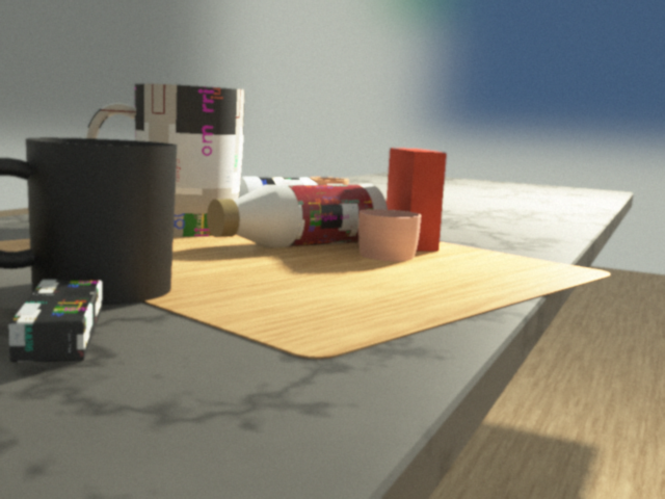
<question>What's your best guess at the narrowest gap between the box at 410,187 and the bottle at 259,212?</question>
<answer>approximately 0.9 cm</answer>
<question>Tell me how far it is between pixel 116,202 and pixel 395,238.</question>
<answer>approximately 24.1 cm</answer>
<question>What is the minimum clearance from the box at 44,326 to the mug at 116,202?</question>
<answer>approximately 1.1 cm</answer>
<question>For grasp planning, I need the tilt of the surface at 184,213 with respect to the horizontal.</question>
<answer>approximately 86 deg</answer>
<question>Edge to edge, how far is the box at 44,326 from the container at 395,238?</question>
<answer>approximately 24.1 cm</answer>
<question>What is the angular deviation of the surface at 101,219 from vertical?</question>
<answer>approximately 1 deg</answer>
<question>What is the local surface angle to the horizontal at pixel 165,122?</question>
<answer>approximately 89 deg</answer>
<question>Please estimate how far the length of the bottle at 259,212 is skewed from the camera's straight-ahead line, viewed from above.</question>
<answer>approximately 54 deg</answer>
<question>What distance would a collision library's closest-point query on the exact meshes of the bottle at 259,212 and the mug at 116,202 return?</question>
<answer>approximately 10.0 cm</answer>
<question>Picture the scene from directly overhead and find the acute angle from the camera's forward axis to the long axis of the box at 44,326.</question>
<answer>approximately 12 deg</answer>
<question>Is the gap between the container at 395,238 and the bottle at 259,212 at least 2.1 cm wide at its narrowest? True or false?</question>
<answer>false</answer>
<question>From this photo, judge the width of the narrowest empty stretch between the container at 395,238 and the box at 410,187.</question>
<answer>approximately 0.8 cm</answer>
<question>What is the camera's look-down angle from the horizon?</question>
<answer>approximately 10 deg</answer>
